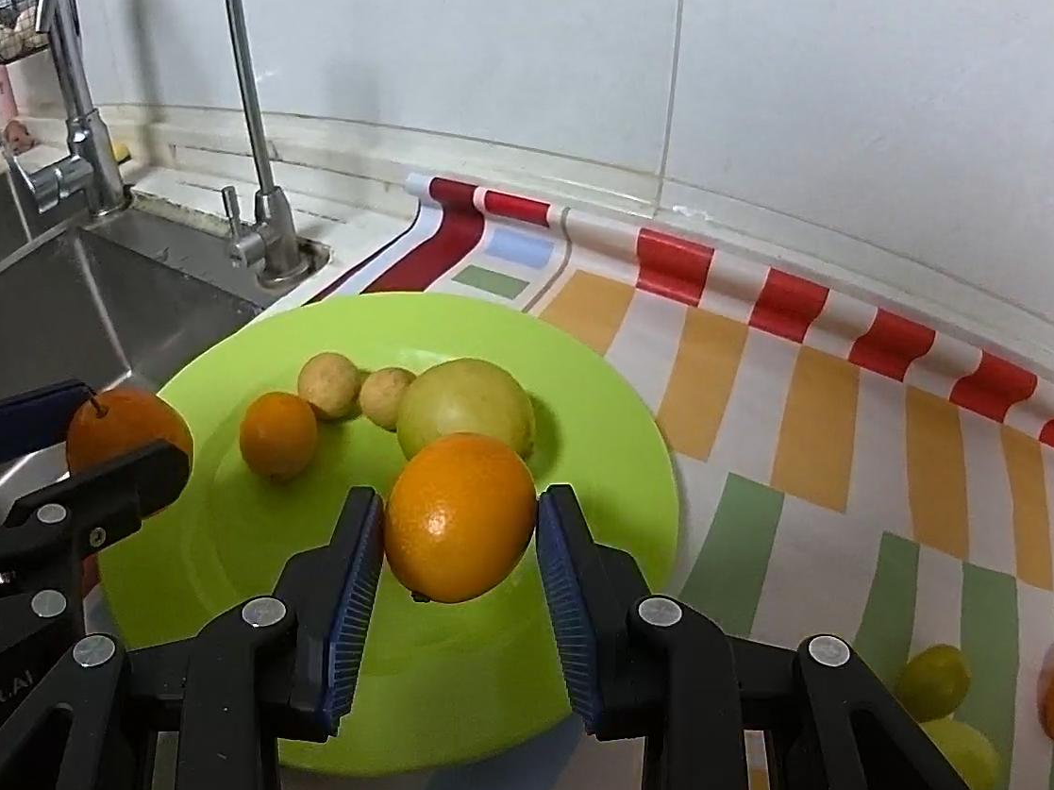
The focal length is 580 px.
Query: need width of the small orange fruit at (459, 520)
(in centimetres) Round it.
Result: About 3 cm
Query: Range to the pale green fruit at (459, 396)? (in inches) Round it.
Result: About 8 in
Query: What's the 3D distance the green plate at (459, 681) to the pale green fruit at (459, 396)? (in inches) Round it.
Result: About 4 in
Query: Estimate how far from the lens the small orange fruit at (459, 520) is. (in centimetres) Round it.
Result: About 11 cm
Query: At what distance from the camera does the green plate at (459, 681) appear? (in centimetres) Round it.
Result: About 15 cm
